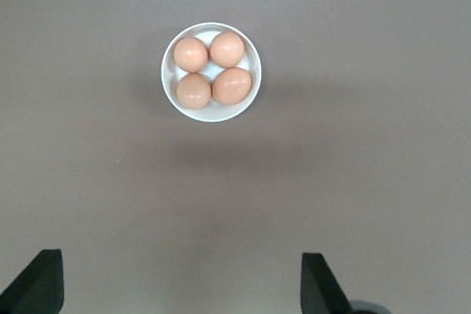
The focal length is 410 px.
Q: On which side, left or right, of the fingers is the tan egg @ (232,85)?
(A) right (B) left
A: (A)
Q: The bowl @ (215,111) — how much sideways and how much up or down to line up?
(A) right by 2cm, up by 2cm (B) right by 2cm, down by 2cm
A: (A)
Q: I'd like to know the vertical offset, gripper frame, from my fingers' line to the tan egg @ (232,85).
(A) down by 5cm (B) up by 5cm
A: (B)
Q: If the gripper moves 10cm in the direction it points, is it still short of the tan egg @ (232,85), or not?
(A) No (B) Yes
A: (B)
Q: how far forward along the approach axis is the bowl relative to the finger tips
(A) 10cm (B) 19cm (C) 35cm
A: (C)
